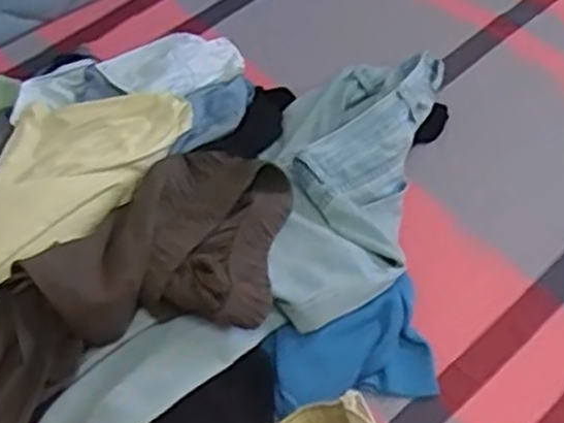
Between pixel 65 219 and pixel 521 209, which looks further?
pixel 521 209

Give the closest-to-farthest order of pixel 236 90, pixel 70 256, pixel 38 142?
pixel 70 256 < pixel 38 142 < pixel 236 90

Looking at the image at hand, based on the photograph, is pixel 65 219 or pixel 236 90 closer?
pixel 65 219

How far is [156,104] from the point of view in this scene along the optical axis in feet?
3.304

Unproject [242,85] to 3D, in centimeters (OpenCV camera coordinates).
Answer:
(-5.5, -17.7, 110.4)

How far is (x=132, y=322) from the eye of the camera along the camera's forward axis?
922 millimetres

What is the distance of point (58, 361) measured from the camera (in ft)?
2.939

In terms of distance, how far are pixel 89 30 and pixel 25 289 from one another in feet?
1.799

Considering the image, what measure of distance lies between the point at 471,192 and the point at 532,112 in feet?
0.477

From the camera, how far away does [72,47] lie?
4.115ft

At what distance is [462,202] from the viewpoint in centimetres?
112.2

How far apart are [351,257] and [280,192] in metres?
0.129

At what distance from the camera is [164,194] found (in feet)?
3.039

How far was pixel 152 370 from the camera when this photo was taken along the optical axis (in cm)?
90.0

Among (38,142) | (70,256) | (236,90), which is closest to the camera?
(70,256)

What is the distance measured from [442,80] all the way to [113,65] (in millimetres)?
475

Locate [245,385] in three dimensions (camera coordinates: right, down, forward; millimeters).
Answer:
(-40, 189, 906)

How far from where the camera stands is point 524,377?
37.42 inches

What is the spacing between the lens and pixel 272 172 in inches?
39.83

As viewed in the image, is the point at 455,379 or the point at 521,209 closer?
the point at 455,379

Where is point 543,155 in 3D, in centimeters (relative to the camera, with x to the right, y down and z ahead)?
(36.5, -8.0, 112.5)

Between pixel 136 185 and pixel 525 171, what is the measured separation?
0.541m

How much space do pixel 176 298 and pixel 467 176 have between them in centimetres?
46.8
